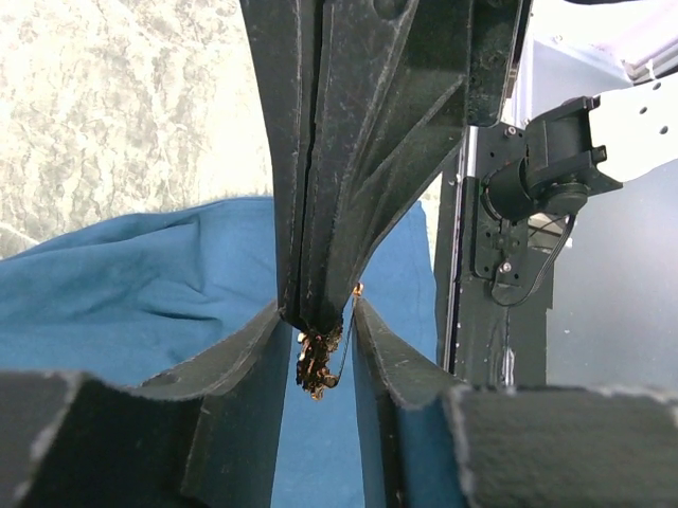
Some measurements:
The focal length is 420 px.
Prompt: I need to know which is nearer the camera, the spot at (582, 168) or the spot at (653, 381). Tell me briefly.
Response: The spot at (582, 168) is nearer.

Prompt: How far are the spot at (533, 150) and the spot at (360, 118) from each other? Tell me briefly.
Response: Around 349 mm.

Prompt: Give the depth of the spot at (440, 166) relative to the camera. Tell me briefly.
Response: Approximately 125 mm.

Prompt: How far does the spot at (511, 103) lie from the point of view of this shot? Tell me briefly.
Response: Its depth is about 524 mm.

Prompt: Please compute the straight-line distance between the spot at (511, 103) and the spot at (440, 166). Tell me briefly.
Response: ~473 mm

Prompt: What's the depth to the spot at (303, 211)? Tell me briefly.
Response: It's about 97 mm away.

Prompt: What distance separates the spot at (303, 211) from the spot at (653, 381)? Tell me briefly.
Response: Straight line: 586 mm.

